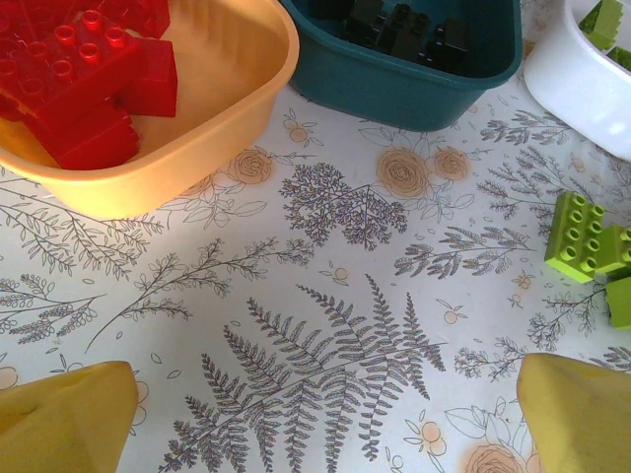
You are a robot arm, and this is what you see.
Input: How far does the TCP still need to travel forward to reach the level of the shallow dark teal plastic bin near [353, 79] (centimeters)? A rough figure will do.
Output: 19 centimeters.
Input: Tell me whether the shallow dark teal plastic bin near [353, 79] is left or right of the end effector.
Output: Right.
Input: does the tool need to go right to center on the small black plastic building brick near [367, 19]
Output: Yes.
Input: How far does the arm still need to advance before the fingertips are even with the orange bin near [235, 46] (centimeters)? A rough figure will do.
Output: 22 centimeters.
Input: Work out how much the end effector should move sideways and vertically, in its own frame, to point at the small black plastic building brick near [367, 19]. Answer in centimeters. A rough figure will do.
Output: Right 3 centimeters and up 9 centimeters.
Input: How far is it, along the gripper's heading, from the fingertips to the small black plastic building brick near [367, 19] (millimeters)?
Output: 250 millimeters.
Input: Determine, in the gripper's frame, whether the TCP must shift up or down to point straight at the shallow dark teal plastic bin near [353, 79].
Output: Up.
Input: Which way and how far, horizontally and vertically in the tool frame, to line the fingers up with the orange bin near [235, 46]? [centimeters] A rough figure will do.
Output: Left 6 centimeters and up 8 centimeters.
